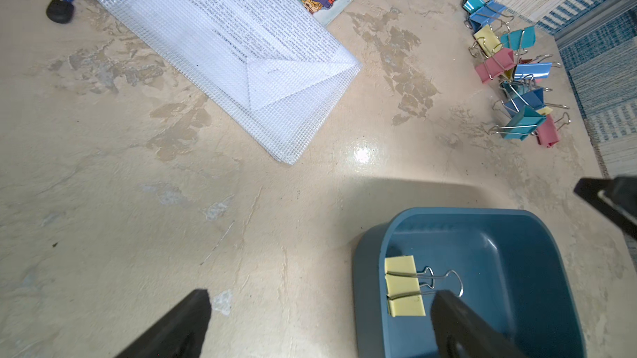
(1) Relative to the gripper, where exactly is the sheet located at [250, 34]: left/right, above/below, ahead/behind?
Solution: That's 80 mm left, 95 mm up and 224 mm forward.
